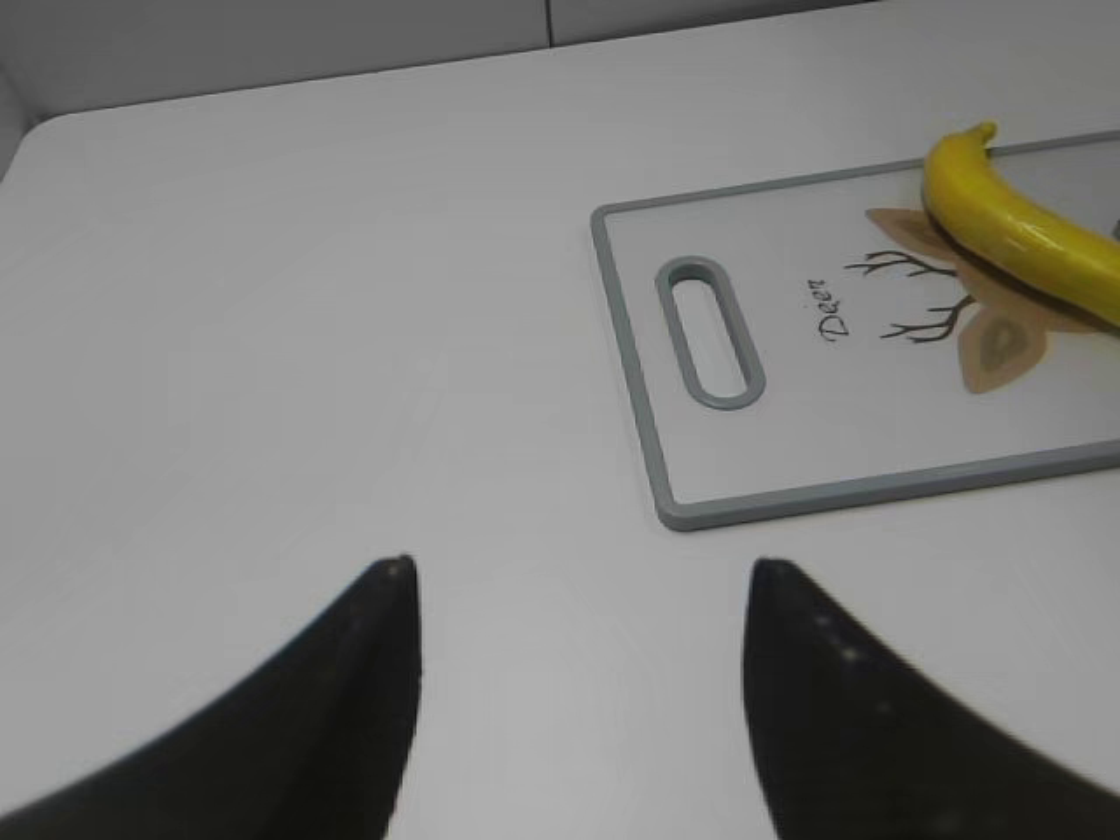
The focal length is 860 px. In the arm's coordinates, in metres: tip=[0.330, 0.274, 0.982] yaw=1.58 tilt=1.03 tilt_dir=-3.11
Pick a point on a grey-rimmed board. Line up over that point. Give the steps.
Grey-rimmed board: at (903, 371)
Spot straight below the gripper: below the picture
Gap right in the picture ≈ 0.154 m
Gap up in the picture ≈ 0.226 m
Picture right, in the arm's axes = (cos(yaw), sin(yaw)) = (cos(1.58), sin(1.58)) = (-0.009, 1.000)
Picture up, in the arm's axes = (-sin(yaw), cos(yaw)) = (-1.000, -0.009)
Move = gap right × picture right + gap up × picture up = 0.154 × (-0.009, 1.000) + 0.226 × (-1.000, -0.009) = (-0.227, 0.152) m
Target = tip + move = (0.330, 0.274) + (-0.227, 0.152) = (0.103, 0.426) m
Length of the move = √((-0.227)² + 0.152²) = 0.273 m
Already lined up (within 0.02 m)? 0.273 ≥ 0.02, so no
